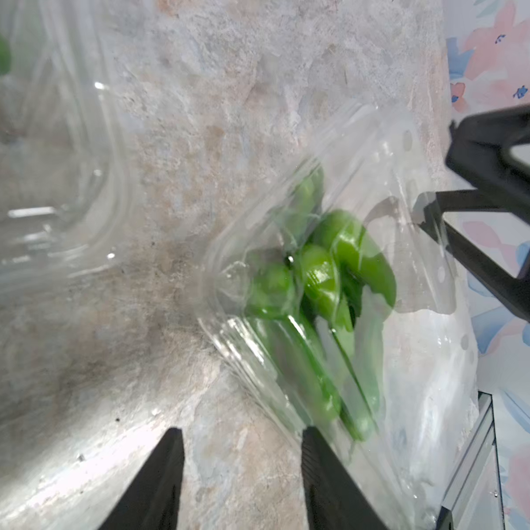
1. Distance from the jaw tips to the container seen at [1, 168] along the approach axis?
3.7 cm
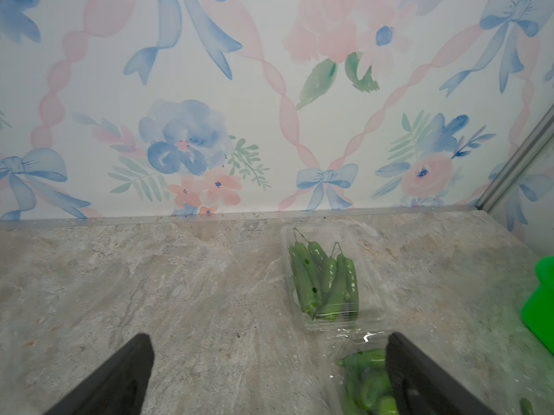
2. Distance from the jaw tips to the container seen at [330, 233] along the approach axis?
36.7 cm
